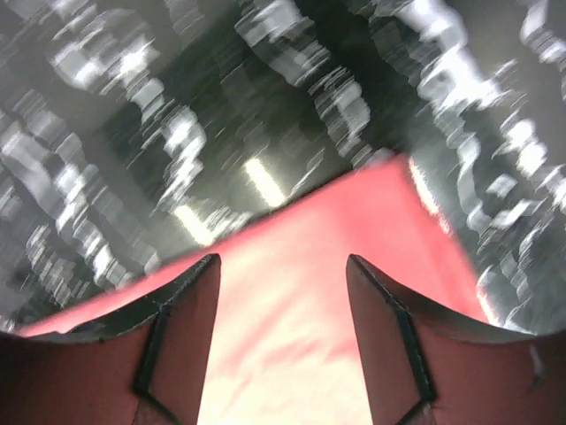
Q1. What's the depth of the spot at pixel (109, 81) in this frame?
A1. 21 centimetres.

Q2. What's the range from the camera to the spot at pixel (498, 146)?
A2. 19 centimetres.

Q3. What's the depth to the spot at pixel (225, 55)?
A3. 19 centimetres.

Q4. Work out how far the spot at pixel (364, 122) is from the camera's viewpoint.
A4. 19 centimetres.

